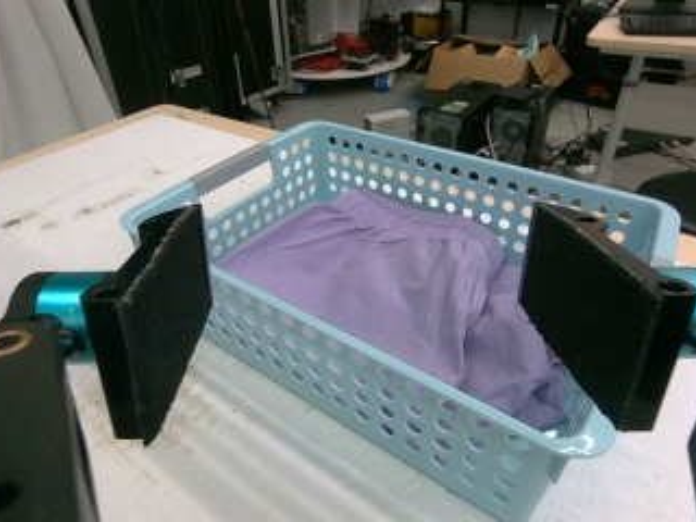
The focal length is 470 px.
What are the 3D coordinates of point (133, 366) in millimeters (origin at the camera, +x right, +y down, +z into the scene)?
(-32, 16, 69)

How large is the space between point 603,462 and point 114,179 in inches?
20.92

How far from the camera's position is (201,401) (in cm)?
28.4

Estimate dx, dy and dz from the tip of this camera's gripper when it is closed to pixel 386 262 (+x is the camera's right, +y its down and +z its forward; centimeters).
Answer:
(2.3, -0.6, 23.0)

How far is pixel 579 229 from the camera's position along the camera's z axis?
9.3 cm

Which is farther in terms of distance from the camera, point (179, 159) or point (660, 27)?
point (660, 27)

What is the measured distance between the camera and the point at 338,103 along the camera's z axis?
268.8 centimetres

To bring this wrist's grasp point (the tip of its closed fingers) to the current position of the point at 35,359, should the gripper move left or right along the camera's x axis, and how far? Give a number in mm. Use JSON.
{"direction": "left", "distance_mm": 44}

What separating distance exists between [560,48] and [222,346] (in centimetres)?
286.1

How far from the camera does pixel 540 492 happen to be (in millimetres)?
198

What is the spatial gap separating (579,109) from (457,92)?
112.2cm

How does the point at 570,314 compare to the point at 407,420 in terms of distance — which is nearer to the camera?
the point at 570,314

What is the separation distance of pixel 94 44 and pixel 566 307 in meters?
1.986

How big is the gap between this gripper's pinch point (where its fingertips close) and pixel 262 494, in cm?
17.5

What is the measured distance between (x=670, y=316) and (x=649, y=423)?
0.020 m

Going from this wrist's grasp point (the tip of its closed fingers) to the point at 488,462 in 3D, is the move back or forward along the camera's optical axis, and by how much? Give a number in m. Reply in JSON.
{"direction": "forward", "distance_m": 0.091}

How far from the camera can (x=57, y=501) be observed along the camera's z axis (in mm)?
43

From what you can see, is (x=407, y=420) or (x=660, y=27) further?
(x=660, y=27)

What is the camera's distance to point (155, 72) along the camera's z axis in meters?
1.406

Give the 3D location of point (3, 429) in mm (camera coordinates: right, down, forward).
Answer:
(-36, 18, 48)

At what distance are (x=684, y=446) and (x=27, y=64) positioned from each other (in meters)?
1.929

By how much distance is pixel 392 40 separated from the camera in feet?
9.664

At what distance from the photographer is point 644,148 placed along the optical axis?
2106 millimetres

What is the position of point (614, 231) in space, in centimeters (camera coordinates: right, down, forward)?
(17.7, -2.0, 32.2)

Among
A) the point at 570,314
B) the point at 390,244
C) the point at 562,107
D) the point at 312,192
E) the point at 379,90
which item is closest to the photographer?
the point at 570,314

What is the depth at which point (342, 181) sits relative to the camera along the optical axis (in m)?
0.439

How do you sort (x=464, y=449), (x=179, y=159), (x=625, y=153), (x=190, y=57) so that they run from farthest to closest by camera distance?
1. (x=625, y=153)
2. (x=190, y=57)
3. (x=179, y=159)
4. (x=464, y=449)
